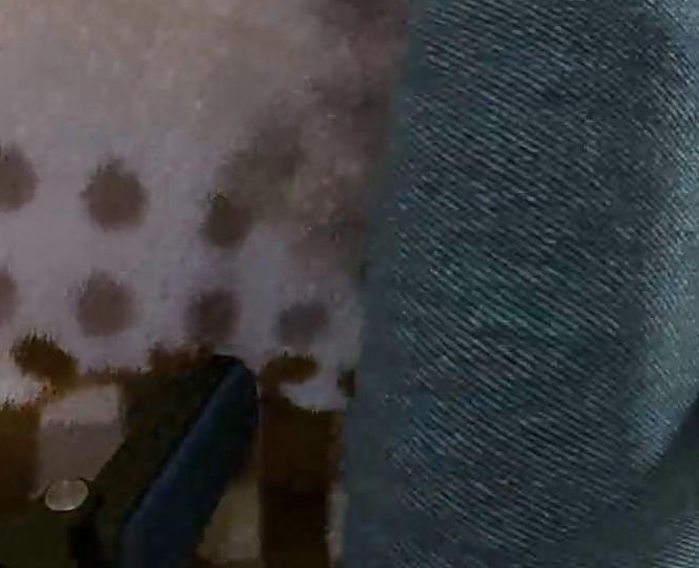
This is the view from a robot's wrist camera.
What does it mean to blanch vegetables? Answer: Boil briefly, then cool in ice water
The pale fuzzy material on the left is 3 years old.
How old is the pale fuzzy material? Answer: The pale fuzzy material is 3 years old.
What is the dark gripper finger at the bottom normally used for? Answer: Grasping and holding objects
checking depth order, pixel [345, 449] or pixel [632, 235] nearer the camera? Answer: Pixel [632, 235] is closer.
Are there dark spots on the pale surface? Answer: Yes, the pale surface has dark brownish spots.
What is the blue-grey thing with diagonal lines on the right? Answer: It looks like a piece of denim, probably folded jeans.
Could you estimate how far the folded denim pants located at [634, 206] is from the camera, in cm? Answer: Close to 9.7 centimeters.
